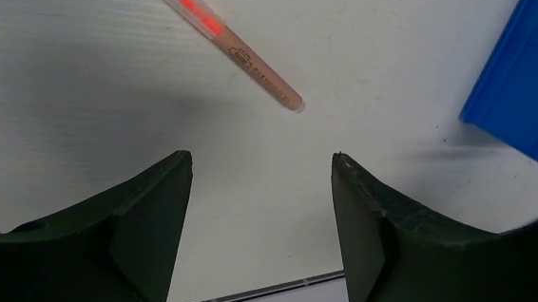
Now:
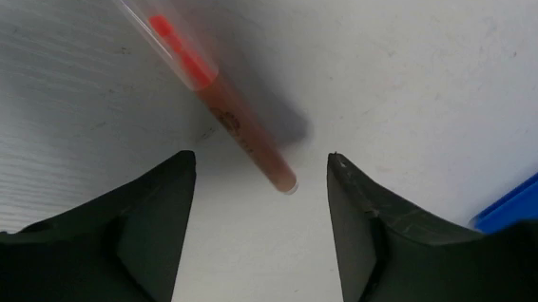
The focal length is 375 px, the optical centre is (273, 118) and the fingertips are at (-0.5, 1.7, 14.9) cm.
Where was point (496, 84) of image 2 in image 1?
out of view
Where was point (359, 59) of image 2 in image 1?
out of view
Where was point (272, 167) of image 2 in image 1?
[282, 88]
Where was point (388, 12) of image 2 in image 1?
out of view
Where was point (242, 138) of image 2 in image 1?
[254, 67]
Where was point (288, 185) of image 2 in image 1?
[297, 103]
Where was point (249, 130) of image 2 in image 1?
[258, 60]
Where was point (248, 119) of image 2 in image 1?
[254, 53]
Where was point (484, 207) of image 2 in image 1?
[463, 102]
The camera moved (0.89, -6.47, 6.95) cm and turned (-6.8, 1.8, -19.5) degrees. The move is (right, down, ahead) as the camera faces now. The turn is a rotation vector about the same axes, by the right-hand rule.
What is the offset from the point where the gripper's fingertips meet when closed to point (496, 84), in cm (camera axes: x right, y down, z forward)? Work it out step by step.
Match in image 1: out of view, so can't triangulate
Depth by eye ≈ 17.6 cm
Right of the camera = (x − centre x) × depth ÷ focal length = (496 − 273) × 17.6 ÷ 375 = 10.5 cm
Down from the camera = (y − centre y) × depth ÷ focal length = (84 − 118) × 17.6 ÷ 375 = -1.6 cm
Offset = (right, down, depth) − fingertips = (10.5, -1.6, 17.6) − (-0.5, 1.7, 14.9) = (11.0, -3.3, 2.7) cm
Between the fingers? no
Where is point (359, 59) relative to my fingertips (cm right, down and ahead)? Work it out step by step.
Match in image 1: out of view, so can't triangulate
Depth by eye ≈ 14.3 cm
Right of the camera = (x − centre x) × depth ÷ focal length = (359 − 273) × 14.3 ÷ 375 = 3.3 cm
Down from the camera = (y − centre y) × depth ÷ focal length = (59 − 118) × 14.3 ÷ 375 = -2.2 cm
Offset = (right, down, depth) − fingertips = (3.3, -2.2, 14.3) − (-0.5, 1.7, 14.9) = (3.8, -3.9, -0.6) cm
Between the fingers? no
